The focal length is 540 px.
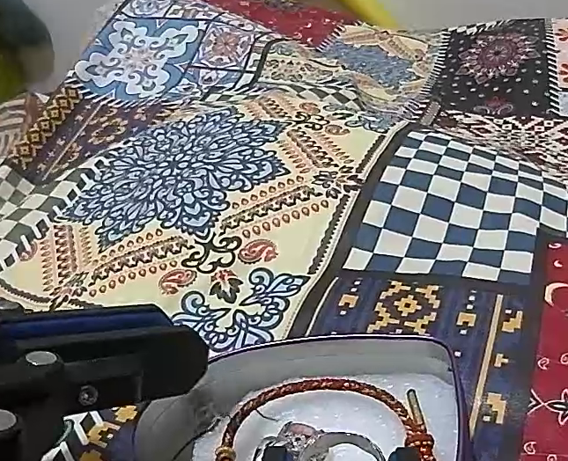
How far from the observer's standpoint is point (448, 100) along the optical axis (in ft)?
1.83

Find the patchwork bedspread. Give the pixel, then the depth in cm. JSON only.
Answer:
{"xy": [191, 191], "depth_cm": 29.3}

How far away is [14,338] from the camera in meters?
0.12

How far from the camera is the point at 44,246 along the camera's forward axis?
289mm

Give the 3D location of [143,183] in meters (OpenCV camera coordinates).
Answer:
(-0.083, -0.030, 0.316)

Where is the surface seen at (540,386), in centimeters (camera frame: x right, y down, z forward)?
(8.9, 5.2, 16.8)

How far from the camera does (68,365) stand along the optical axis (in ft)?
0.36

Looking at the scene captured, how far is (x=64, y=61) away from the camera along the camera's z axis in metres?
1.66

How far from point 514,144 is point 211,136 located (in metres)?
0.28

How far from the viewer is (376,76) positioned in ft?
2.00

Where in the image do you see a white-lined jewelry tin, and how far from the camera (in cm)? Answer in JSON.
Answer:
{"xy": [350, 358], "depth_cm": 16.6}

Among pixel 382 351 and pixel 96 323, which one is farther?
pixel 382 351

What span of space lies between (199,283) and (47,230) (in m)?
0.12

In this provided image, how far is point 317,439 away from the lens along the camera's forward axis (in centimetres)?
14.6

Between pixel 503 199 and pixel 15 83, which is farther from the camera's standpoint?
pixel 15 83

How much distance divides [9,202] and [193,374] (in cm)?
41.7

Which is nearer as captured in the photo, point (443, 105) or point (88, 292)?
point (88, 292)

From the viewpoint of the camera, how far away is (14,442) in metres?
0.07

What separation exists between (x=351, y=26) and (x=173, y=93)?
0.30m

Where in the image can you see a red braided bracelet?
(314, 398)
